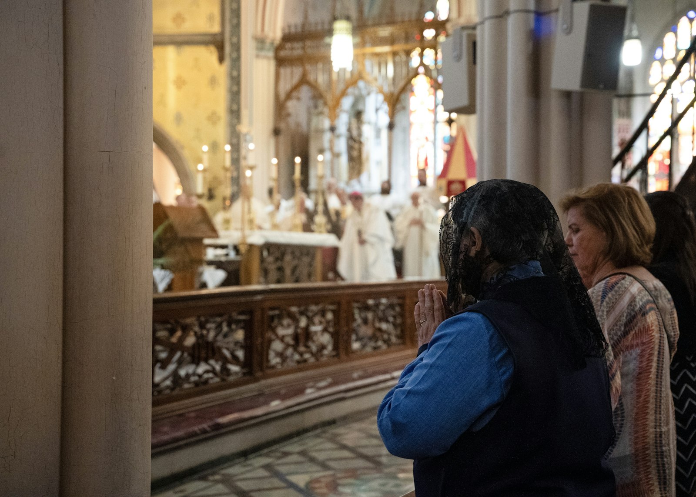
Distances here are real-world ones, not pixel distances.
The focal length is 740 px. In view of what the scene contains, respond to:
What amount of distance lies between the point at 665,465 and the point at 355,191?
10410 mm

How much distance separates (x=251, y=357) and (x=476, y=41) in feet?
8.46

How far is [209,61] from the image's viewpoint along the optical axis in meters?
13.1

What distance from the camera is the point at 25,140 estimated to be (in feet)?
5.93

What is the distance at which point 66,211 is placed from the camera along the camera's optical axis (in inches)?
75.0

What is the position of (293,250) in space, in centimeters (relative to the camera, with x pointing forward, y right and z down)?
(871, -64, 3)

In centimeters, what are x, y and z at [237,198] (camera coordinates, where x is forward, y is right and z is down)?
(1208, -179, -81)

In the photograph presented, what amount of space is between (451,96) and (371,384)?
214 cm

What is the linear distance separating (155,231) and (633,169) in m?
4.11

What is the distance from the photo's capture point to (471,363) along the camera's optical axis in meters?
1.29

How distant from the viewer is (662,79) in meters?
16.6

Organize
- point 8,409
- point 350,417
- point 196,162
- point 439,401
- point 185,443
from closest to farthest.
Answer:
point 439,401, point 8,409, point 185,443, point 350,417, point 196,162

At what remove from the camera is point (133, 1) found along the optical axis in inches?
77.3

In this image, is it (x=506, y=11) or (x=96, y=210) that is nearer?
(x=96, y=210)

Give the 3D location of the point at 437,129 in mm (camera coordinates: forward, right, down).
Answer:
(13375, 1617, -2146)

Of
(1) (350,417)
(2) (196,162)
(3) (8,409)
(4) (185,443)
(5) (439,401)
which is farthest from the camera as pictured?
(2) (196,162)

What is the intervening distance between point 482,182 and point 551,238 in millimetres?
170

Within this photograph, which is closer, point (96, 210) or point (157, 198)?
point (96, 210)

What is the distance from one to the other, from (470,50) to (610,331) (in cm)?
331

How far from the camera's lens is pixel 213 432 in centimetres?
408

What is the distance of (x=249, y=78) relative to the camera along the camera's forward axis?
42.7ft

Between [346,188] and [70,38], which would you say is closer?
[70,38]

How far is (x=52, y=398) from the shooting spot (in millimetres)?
1889
